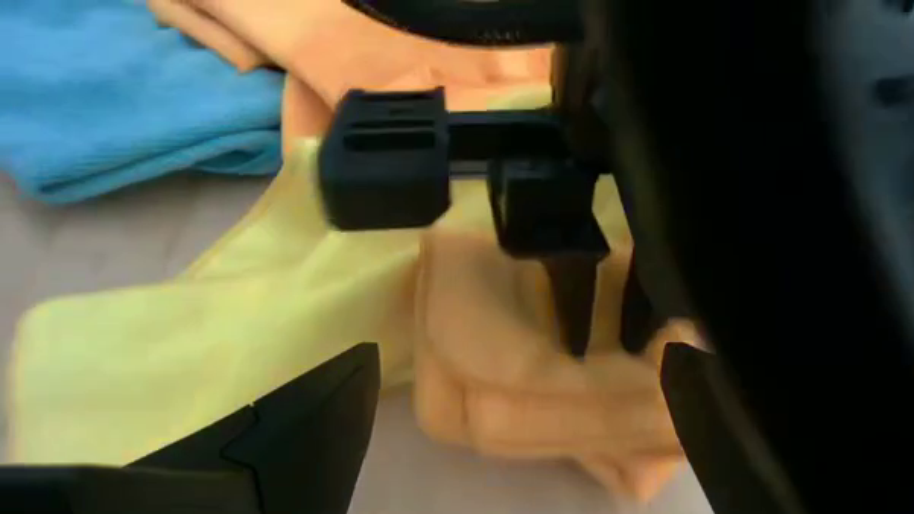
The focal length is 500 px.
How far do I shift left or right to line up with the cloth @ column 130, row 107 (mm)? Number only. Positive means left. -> 173
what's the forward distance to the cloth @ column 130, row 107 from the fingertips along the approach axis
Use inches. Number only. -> 5.5
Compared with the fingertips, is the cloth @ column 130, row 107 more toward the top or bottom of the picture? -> top
